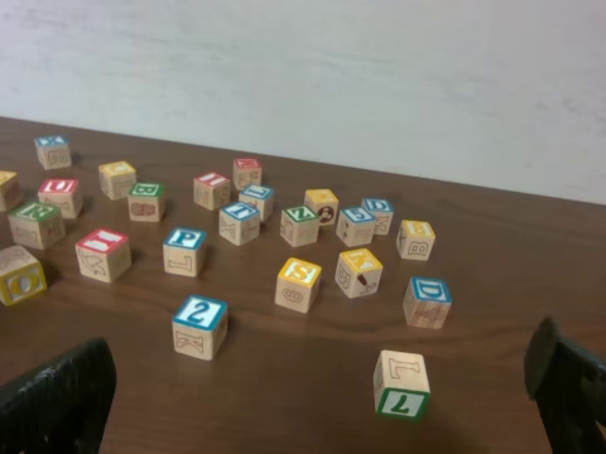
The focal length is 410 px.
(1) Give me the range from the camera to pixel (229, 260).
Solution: Its depth is about 39.6cm.
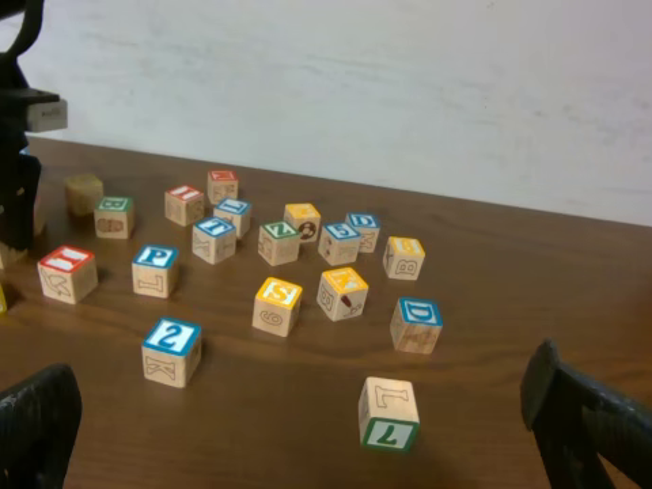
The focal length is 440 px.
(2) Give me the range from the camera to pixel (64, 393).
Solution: Its depth is about 8.5cm.
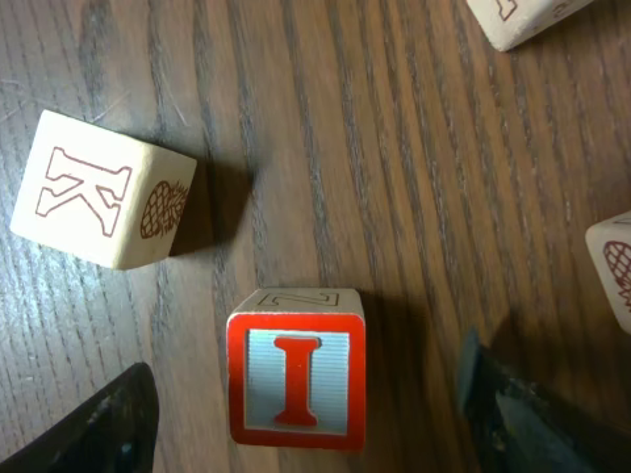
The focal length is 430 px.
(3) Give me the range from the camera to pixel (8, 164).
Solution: Its depth is about 12.6cm.
